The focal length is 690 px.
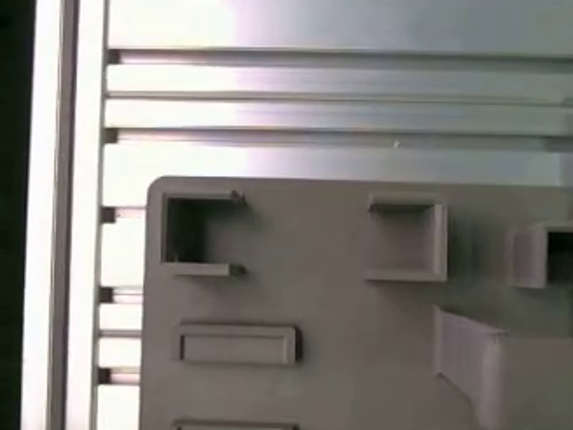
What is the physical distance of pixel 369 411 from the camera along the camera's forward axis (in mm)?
328

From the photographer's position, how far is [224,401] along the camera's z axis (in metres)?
0.33

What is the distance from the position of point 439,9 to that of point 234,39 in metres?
0.10

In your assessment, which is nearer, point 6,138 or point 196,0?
point 196,0

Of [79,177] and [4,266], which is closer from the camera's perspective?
[79,177]

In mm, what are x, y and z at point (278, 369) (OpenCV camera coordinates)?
(-4, 75, 332)

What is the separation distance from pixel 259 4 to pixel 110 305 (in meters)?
0.17

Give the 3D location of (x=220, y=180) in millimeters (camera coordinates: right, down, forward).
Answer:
(-32, -16, 343)

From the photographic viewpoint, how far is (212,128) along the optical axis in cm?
35.1

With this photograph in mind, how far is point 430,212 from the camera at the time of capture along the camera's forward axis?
0.30 m

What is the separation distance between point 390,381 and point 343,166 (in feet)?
0.35

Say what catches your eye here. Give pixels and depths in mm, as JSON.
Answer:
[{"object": "ribbed metal worktop", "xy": [381, 23], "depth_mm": 349}, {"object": "grey tray", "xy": [345, 217], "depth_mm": 336}]

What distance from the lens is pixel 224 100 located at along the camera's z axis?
0.35 m

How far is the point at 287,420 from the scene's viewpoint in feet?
1.08

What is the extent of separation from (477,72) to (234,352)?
183 mm

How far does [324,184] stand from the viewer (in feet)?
1.11

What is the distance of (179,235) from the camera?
0.32m

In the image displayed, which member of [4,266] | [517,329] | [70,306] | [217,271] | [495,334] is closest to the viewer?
[495,334]
